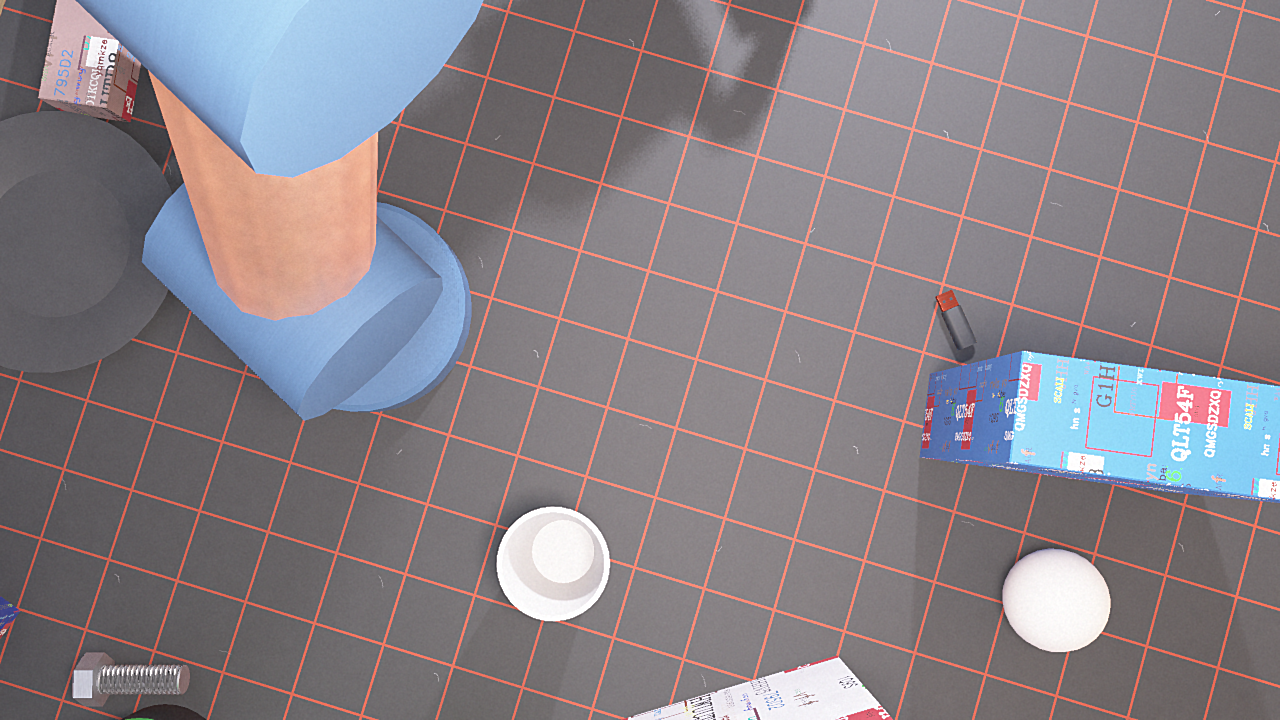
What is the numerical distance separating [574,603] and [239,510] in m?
0.253

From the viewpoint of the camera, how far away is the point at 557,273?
2.627 feet

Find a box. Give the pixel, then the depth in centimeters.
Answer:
(1108, 425), 59.1 centimeters

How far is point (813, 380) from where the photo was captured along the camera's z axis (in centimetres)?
79.4

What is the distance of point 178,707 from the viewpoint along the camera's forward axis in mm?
778

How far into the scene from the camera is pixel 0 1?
1.787 m

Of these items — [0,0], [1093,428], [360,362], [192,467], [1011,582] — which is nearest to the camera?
[1093,428]

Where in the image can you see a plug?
(955, 320)

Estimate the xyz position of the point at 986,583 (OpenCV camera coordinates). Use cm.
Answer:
(23.9, 15.4, 78.2)

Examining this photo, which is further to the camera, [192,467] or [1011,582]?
[192,467]

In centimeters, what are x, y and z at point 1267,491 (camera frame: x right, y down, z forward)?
(32.4, 6.8, 58.8)

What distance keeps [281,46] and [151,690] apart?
0.591 m

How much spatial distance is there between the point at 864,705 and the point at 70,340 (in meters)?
0.582

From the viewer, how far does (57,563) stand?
79.0 cm

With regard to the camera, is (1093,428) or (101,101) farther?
(101,101)

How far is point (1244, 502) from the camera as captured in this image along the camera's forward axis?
78.5cm

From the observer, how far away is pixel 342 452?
0.793 m

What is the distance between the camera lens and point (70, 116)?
79.7 cm

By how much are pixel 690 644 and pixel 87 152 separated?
0.544m
